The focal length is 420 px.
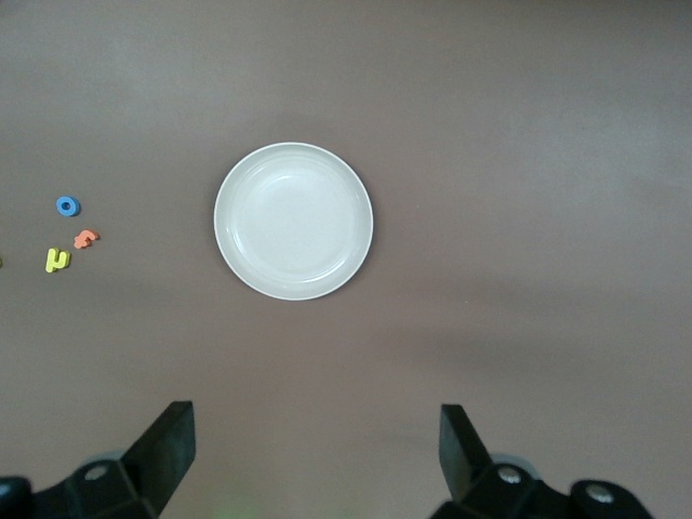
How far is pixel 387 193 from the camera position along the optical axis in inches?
21.22

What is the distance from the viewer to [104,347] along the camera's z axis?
0.584m

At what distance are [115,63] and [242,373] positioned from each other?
431 millimetres

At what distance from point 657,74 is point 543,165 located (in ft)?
0.562

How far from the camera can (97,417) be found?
60.8 cm

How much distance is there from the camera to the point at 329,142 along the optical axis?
52.5 centimetres

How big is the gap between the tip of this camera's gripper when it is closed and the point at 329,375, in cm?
44.0

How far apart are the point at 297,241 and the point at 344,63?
22.7 centimetres

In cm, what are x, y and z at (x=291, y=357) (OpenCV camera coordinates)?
(-8.0, 13.5, 58.6)

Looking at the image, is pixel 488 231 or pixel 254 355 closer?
pixel 488 231

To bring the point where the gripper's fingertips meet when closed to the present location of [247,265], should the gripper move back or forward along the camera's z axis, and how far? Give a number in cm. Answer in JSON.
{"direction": "forward", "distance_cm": 38.4}

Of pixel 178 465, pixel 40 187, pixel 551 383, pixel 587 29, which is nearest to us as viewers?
pixel 178 465

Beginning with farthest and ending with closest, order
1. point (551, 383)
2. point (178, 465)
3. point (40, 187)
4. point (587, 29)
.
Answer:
1. point (551, 383)
2. point (40, 187)
3. point (587, 29)
4. point (178, 465)

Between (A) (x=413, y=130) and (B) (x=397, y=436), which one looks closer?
(A) (x=413, y=130)

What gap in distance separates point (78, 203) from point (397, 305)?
17.31 inches

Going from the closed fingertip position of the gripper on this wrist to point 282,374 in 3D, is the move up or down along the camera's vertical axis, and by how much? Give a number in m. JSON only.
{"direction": "down", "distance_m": 0.101}

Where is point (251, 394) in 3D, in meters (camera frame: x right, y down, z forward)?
(-0.140, 0.191, 0.598)

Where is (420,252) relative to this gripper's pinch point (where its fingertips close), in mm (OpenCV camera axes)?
(105, -71, 392)

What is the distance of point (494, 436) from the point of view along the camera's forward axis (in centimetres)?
61.1

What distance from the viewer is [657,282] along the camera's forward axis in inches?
22.19

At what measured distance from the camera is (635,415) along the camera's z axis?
0.602m

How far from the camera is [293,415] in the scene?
60.5cm

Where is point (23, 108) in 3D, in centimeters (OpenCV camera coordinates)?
(-40.4, -18.9, 51.5)

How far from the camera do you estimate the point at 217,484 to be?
0.631 m

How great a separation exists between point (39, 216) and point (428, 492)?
0.674 metres

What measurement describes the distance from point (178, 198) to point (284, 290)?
0.181 metres

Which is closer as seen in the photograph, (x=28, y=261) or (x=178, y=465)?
(x=178, y=465)
